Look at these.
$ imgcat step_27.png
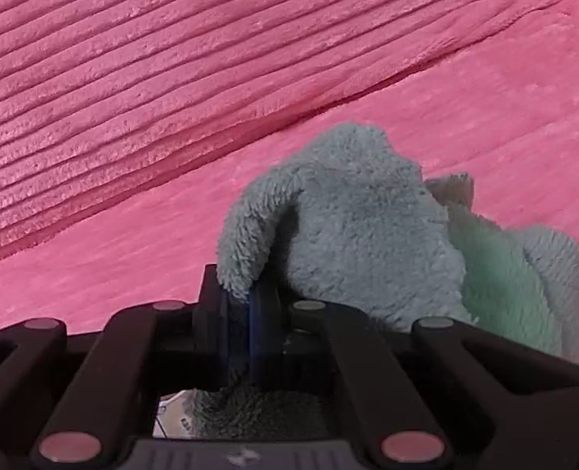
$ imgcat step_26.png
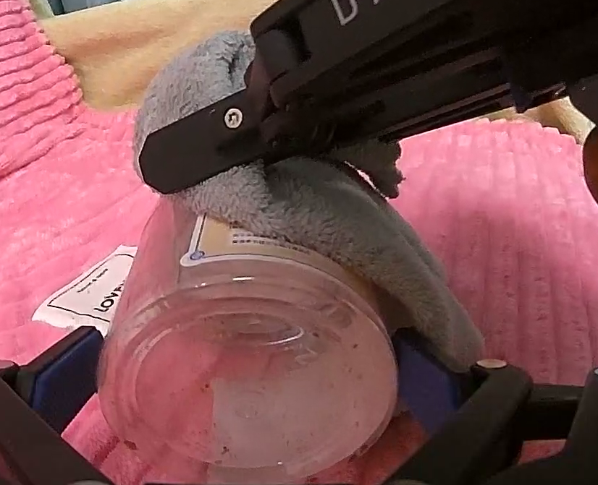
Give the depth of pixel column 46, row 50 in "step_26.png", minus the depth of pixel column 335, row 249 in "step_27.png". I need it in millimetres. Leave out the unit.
450
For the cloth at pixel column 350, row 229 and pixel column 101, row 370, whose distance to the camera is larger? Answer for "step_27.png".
cloth at pixel column 350, row 229
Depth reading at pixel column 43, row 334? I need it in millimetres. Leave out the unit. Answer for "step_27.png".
85
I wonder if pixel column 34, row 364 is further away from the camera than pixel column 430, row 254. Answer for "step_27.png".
no
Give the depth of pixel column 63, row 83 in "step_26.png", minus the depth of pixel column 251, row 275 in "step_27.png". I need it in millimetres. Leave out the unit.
463
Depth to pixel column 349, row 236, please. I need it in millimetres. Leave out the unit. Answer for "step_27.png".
116
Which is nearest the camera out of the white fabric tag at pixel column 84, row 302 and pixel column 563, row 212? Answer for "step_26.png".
white fabric tag at pixel column 84, row 302
